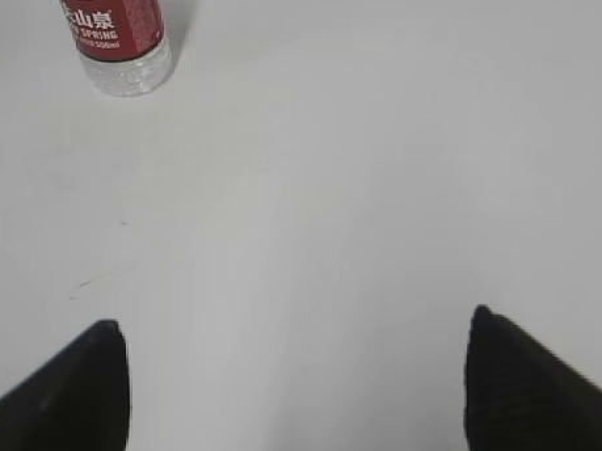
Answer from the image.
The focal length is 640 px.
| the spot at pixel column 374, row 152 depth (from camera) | 0.434 m |
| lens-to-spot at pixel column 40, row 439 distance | 0.084 m |
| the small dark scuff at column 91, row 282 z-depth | 0.383 m |
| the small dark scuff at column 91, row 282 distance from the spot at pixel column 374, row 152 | 0.200 m |
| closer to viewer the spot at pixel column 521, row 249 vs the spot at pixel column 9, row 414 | The spot at pixel column 9, row 414 |
